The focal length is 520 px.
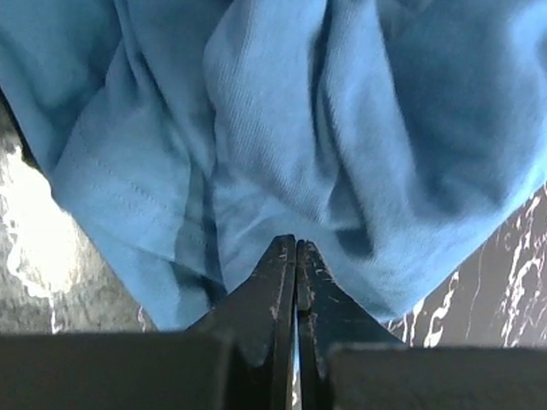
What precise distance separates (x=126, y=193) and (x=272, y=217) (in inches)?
2.00

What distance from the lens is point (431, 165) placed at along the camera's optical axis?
144mm

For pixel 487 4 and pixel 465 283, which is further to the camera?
pixel 465 283

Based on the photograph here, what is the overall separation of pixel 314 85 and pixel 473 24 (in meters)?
0.060

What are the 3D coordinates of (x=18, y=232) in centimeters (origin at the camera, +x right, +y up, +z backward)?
(-8.8, -0.9, -18.7)

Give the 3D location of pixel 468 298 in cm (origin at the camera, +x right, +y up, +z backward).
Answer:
(16.5, -7.9, -43.6)

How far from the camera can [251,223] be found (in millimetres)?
193

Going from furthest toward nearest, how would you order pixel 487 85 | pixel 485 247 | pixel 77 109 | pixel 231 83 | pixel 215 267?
pixel 485 247
pixel 215 267
pixel 77 109
pixel 487 85
pixel 231 83

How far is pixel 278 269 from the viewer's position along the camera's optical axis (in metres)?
0.115

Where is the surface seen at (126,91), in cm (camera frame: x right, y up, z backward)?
(-4.5, 3.5, -16.4)

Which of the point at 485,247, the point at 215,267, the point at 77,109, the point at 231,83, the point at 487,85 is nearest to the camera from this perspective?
the point at 231,83

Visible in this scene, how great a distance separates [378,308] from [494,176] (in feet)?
0.195

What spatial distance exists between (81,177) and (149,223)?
0.033 meters

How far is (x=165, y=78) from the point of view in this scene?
16.0cm

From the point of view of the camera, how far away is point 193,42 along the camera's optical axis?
0.154 m

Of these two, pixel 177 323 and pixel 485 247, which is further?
pixel 485 247

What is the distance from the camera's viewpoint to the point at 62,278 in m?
0.204

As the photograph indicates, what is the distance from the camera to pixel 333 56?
124 millimetres

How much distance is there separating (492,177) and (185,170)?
0.344 ft

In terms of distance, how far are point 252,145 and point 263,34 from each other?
26 mm

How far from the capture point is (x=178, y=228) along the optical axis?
205mm

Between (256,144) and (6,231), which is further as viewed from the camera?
(6,231)

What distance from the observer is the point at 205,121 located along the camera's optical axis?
0.168 metres
